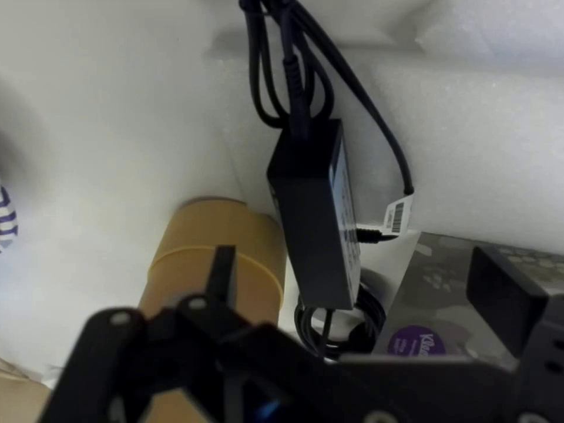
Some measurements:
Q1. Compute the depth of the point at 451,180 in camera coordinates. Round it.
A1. 25 centimetres

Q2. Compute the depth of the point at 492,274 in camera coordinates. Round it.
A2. 14 centimetres

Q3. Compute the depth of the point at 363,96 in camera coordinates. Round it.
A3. 20 centimetres

